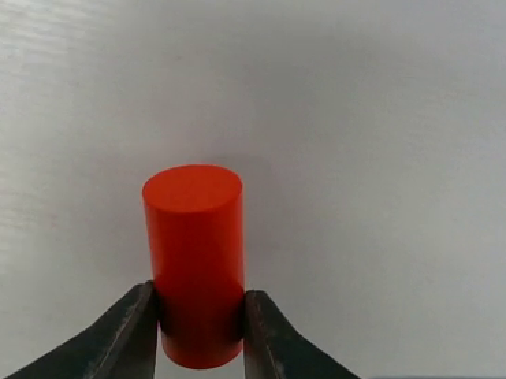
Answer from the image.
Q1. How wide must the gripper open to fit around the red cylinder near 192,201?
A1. approximately 0.022 m

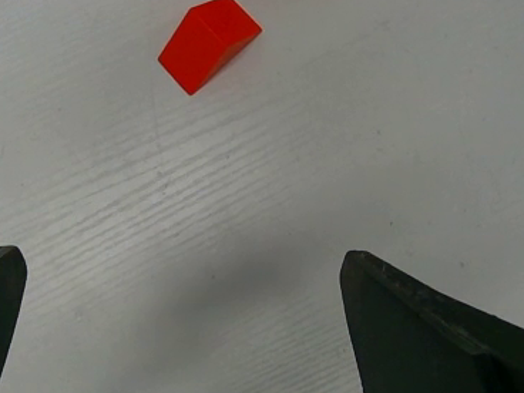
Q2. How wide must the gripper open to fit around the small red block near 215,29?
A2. approximately 0.028 m

